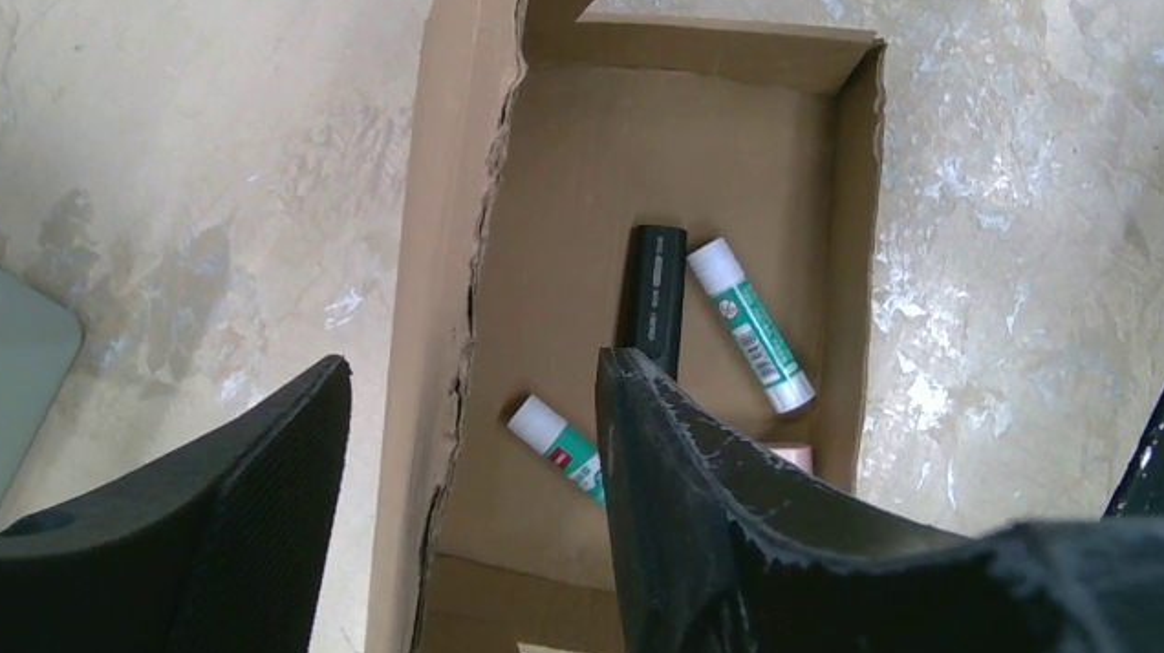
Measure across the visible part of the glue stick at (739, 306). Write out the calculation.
True span ≈ 8.3 cm
Opposite edges: (703, 247), (800, 407)
Span in the image = √((800 - 703)² + (407 - 247)²) = 187 px
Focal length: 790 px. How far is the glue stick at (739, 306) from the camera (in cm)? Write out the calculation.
Depth = focal length · true span / span in the image = 790 · 8.3 / 187 = 35.1 cm
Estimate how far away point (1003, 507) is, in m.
0.354
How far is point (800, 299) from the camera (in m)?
0.371
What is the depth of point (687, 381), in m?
0.374
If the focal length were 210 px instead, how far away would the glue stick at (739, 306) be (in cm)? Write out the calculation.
Depth = focal length · true span / span in the image = 210 · 8.3 / 187 = 9.3 cm
